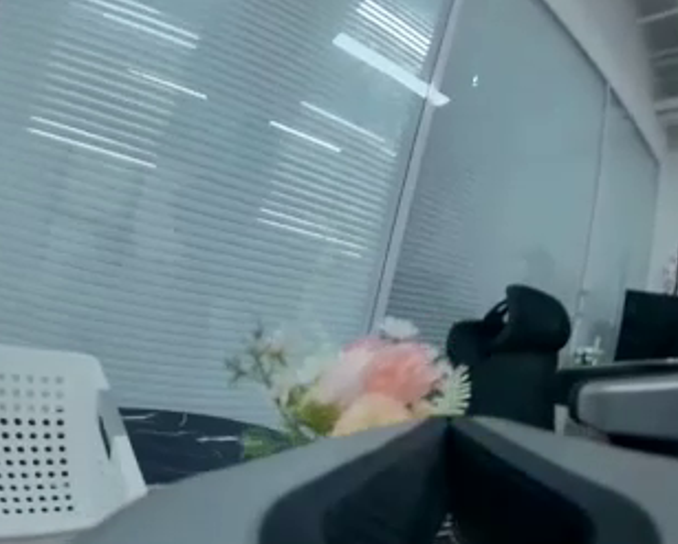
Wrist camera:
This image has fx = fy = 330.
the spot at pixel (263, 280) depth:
76.5 centimeters
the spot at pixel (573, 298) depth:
130.9 centimeters
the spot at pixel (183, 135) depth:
65.2 centimeters
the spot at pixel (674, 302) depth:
109.9 centimeters
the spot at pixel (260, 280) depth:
76.3 centimeters
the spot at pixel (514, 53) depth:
97.1 centimeters
